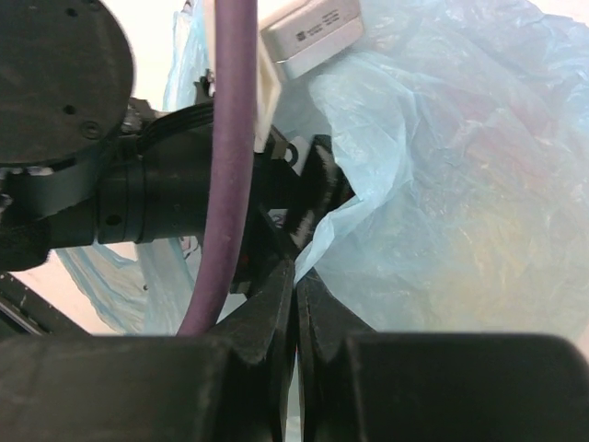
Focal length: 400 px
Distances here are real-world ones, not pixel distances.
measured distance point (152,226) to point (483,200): 22.3 cm.
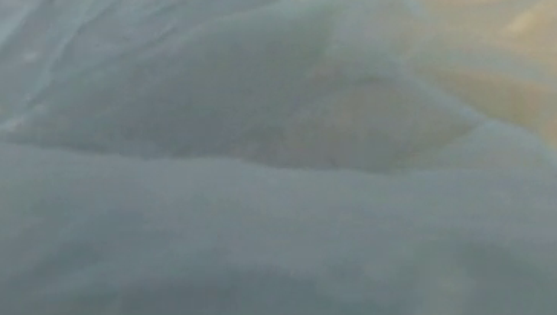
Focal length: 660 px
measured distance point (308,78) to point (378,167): 3.2 cm.
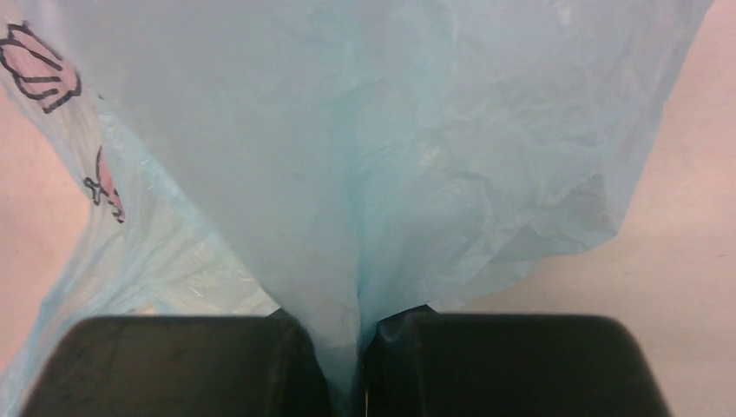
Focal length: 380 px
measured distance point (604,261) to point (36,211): 33.1 cm.
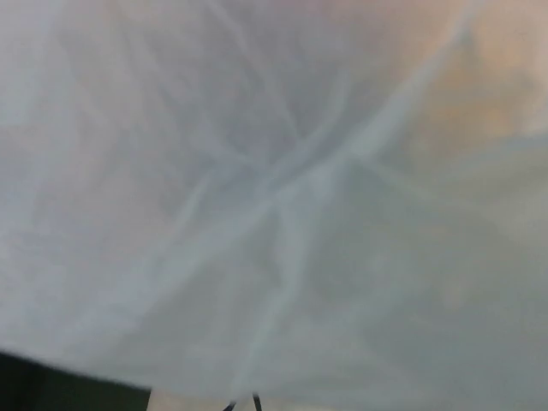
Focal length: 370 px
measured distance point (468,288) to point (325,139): 10.3 cm.
